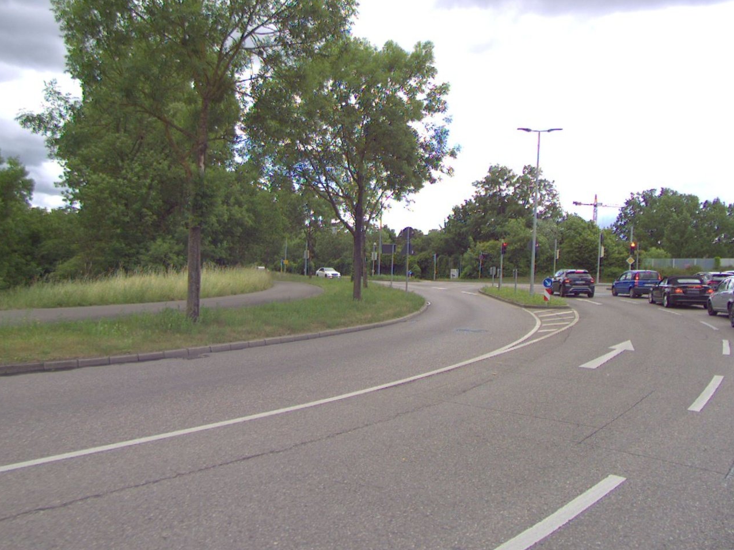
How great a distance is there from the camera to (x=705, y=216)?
8113 centimetres

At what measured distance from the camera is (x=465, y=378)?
829 centimetres

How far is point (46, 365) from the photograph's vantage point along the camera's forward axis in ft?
25.8

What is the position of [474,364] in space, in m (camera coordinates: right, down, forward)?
(1.72, 1.40, 9.50)

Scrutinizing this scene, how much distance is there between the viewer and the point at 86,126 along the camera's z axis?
1165 cm

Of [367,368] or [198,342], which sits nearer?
[367,368]

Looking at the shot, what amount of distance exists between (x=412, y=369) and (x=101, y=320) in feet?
22.3

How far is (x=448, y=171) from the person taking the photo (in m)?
22.5

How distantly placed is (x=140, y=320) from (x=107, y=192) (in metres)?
30.9

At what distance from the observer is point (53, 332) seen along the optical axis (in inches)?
383

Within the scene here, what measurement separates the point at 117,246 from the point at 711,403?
122ft

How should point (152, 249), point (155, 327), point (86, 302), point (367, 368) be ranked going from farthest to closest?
point (152, 249), point (86, 302), point (155, 327), point (367, 368)

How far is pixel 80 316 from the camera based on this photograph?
36.9 ft

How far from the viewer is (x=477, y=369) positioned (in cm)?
906

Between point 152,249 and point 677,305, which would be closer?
point 677,305

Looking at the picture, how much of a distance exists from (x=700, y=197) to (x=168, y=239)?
76.9 metres

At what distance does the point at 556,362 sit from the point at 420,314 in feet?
32.0

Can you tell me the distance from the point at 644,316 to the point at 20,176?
3377 cm

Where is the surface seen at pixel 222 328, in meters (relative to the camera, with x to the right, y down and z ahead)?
(-2.97, 1.06, 11.36)

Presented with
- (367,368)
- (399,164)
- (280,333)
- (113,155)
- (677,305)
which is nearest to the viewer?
(367,368)

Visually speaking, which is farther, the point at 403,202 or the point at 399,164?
the point at 403,202

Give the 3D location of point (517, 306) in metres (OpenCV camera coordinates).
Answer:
(6.10, 1.23, 24.15)

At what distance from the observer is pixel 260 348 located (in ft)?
34.1
